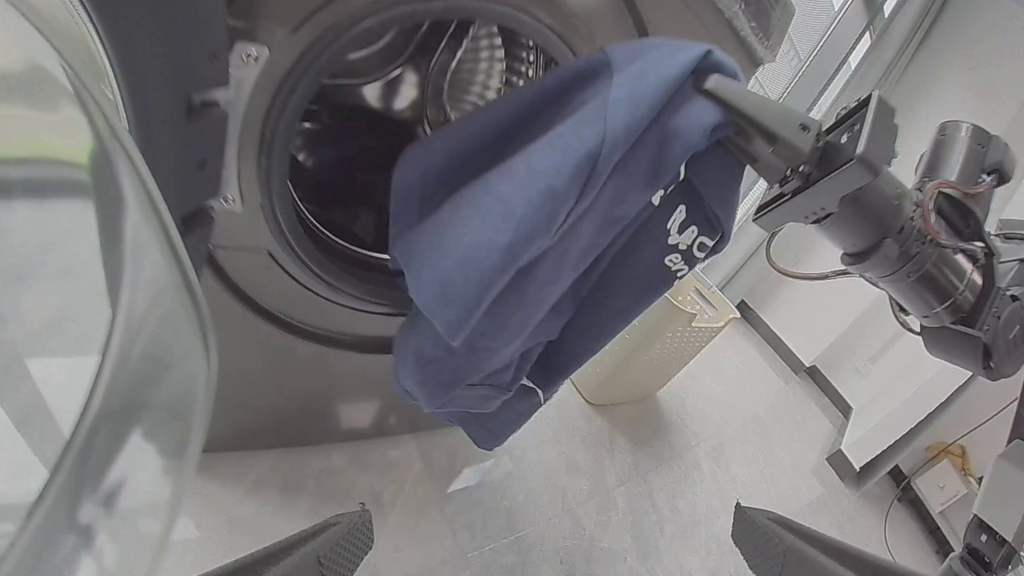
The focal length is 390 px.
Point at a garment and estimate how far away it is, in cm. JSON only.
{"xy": [546, 226], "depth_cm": 17.8}
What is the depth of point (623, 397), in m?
0.994
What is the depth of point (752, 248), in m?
2.035
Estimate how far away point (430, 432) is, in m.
0.663
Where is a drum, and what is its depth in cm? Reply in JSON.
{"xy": [381, 150], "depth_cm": 53.4}
